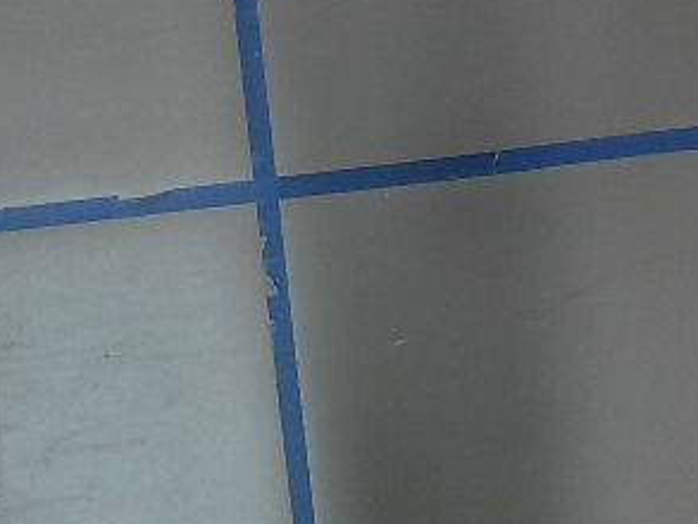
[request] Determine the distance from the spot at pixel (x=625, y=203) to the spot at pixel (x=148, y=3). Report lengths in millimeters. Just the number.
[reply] 220
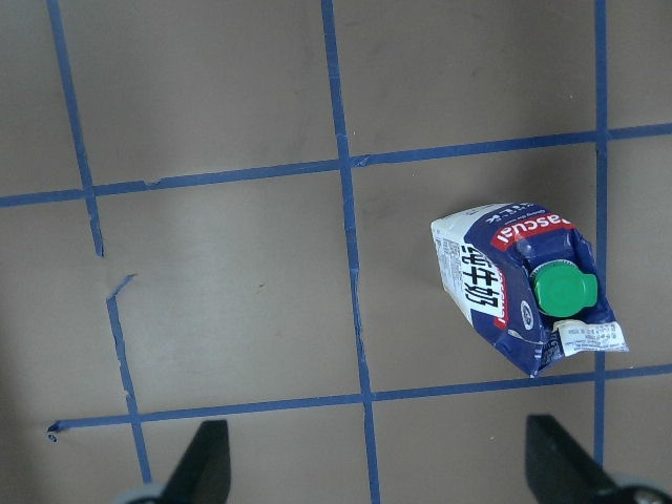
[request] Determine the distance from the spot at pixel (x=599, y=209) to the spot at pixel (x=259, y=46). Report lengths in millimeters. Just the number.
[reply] 343
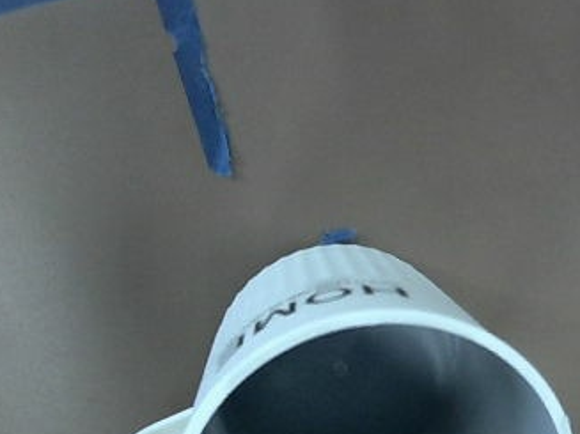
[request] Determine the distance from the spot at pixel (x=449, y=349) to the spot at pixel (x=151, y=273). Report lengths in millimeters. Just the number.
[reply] 90
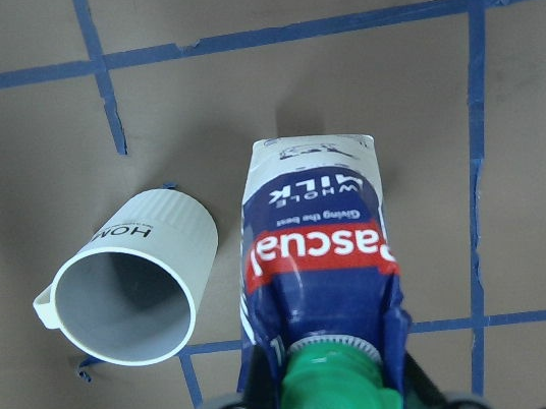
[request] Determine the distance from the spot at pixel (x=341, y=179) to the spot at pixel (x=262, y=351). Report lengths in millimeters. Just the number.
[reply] 72
